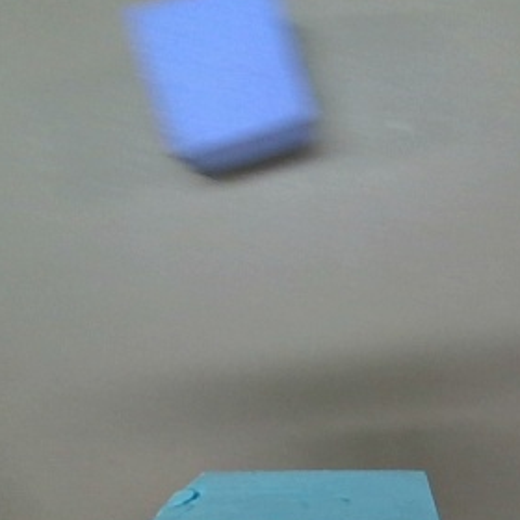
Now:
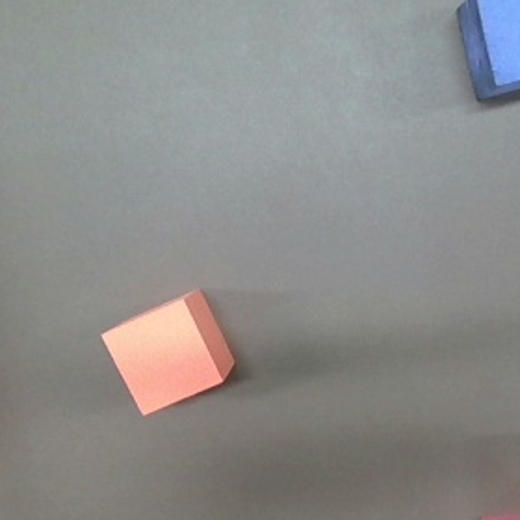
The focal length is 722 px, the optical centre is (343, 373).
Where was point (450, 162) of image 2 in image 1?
[171, 259]
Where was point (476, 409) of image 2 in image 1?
out of view
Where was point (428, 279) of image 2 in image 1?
[154, 419]
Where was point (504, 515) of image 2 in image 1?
out of view
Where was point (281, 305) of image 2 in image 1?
out of view
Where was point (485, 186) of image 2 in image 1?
[223, 290]
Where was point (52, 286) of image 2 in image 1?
out of view
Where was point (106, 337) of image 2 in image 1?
out of view
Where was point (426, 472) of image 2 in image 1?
out of view
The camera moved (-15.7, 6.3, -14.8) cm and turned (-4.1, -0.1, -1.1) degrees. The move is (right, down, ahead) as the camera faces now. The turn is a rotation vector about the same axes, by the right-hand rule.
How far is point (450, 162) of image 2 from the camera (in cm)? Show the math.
Match in image 1: (171, 259)
Lens distortion: small
With the camera's turn undone = (171, 259) rotated by (4.1, 0.1, 1.1) degrees = (173, 202)
Disparity in x = 173 - 450 = -277 px
Pixels from centre = 173 - 343 = -170 px
Depth = (focal length × move right - pixels from centre × move ahead) / disparity = (722 × (-15.7) - (-170) × (-14.8)) / (-277) = (-11335.4 - 2516) / (-277) = -13851.4 / (-277) = 50.0 cm
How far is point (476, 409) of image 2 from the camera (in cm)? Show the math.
Match in image 1: out of view, so can't triangulate
Depth ≈ 54.3 cm
